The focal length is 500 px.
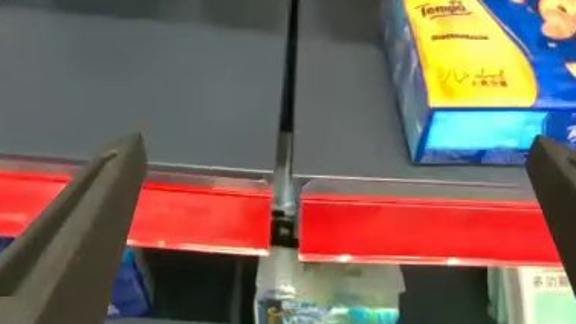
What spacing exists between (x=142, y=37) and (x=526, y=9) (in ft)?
0.80

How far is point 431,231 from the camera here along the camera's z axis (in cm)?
27.0

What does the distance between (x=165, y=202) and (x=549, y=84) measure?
8.08 inches

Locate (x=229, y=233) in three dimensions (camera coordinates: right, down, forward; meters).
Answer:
(-0.031, 0.038, 0.269)

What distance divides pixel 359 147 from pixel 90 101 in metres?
0.16

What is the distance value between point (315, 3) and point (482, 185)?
19.1cm

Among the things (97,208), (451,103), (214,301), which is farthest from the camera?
(214,301)

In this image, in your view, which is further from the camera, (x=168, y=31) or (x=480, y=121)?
(x=168, y=31)

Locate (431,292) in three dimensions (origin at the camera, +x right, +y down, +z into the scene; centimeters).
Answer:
(19.6, 17.9, 68.1)

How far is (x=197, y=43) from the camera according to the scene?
34.2cm

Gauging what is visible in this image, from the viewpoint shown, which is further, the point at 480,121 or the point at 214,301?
the point at 214,301

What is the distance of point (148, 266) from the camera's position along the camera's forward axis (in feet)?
2.16

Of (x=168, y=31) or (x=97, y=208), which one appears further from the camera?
(x=168, y=31)

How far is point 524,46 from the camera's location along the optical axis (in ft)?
0.88

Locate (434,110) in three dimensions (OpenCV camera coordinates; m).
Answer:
(0.071, -0.025, 0.243)

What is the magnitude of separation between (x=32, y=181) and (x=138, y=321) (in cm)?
42.5

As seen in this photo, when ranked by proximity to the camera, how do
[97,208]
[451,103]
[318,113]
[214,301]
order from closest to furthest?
[97,208] < [451,103] < [318,113] < [214,301]

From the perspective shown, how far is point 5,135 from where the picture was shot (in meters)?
0.28

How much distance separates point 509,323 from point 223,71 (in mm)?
502

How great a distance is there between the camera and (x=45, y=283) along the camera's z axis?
7.8 centimetres

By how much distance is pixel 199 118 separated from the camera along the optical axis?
29.6 centimetres

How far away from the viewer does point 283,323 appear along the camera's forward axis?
484mm

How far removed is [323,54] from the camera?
1.120 ft
